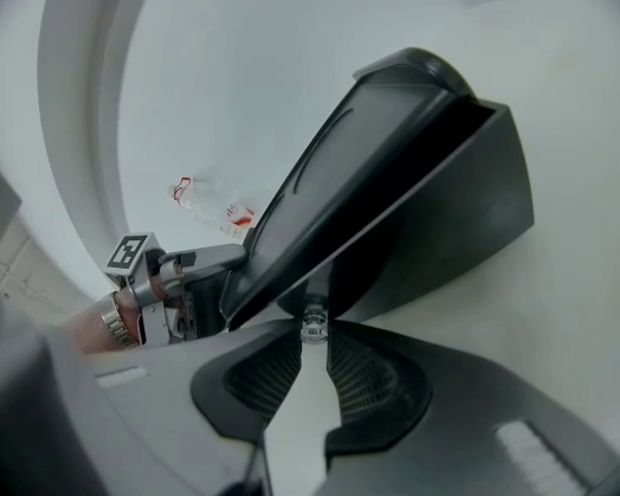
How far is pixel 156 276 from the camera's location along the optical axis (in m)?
0.169

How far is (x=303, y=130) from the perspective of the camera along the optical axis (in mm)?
325

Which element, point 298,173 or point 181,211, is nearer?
point 298,173

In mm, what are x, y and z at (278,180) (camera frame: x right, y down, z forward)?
(-78, -166, 419)

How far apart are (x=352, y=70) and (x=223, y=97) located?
0.837 ft

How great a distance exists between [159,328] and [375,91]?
282mm

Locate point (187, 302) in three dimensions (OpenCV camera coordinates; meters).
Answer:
(-0.155, 0.071, 0.199)

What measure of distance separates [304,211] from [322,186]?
1.8 centimetres

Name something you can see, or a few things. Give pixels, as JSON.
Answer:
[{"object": "small clear knob", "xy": [312, 322]}, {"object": "drawer", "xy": [353, 276]}]

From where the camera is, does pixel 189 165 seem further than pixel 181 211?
No

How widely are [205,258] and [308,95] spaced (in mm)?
332

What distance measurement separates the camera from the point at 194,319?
20.0 cm

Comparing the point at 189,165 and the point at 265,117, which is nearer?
the point at 265,117

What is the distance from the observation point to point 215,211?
17.16 inches

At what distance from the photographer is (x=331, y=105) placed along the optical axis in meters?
0.284

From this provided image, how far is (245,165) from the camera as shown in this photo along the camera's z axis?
0.387 m

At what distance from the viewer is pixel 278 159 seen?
375 millimetres

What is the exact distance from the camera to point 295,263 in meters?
0.105
